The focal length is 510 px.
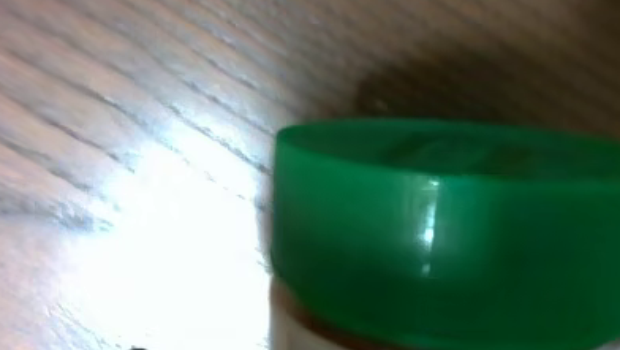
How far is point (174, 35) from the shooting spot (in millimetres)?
124

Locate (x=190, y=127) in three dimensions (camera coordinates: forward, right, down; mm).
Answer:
(128, -28, -11)

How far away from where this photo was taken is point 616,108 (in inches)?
4.48

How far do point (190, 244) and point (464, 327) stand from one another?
7.7 centimetres

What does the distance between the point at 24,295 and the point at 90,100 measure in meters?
0.055

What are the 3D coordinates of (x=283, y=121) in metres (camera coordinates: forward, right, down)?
(0.125, -0.006, -0.013)

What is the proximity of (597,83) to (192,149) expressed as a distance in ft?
0.320

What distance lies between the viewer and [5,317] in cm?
14.5

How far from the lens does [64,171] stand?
0.441 ft

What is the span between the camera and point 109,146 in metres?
0.132

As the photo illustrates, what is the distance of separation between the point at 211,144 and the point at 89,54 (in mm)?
34

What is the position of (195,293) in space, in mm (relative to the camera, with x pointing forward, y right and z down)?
(137, -29, 31)

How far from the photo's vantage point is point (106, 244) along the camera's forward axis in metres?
0.137

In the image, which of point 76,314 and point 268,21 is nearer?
point 268,21

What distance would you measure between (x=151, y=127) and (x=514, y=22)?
88 millimetres

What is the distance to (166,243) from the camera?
13.5 centimetres

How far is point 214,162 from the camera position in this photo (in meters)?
0.129

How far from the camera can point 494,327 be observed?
0.079 metres

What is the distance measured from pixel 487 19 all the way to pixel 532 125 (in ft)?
0.088
